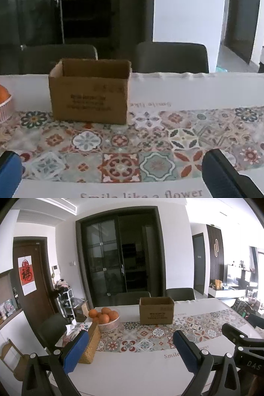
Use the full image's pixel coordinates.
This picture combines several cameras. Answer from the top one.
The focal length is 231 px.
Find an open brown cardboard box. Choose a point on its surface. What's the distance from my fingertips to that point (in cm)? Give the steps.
Where the fingertips would meet: at (112, 150), depth ~ 12.9 cm
Open brown cardboard box: at (89, 95), depth ~ 66.0 cm
Forward = object depth - fingertip depth = 66.0 - 12.9 = 53.1 cm
Right of the fingertips ~ -6.2 cm
Down from the fingertips ~ -1.1 cm
Distance = sqrt(forward**2 + right**2 + down**2) = sqrt(53.1**2 + (-6.2)**2 + (-1.1)**2) = 53.5 cm
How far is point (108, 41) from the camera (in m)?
2.07
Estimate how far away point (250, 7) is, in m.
2.89
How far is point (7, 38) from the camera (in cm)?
191.8
